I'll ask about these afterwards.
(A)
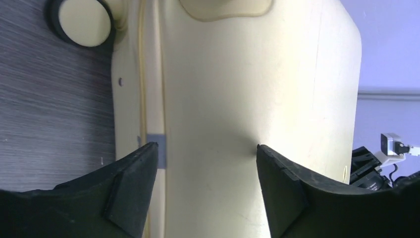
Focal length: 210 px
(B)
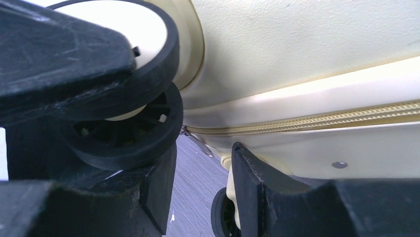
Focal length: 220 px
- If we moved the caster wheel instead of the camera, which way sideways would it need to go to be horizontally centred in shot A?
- Right.
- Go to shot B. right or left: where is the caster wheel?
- Left.
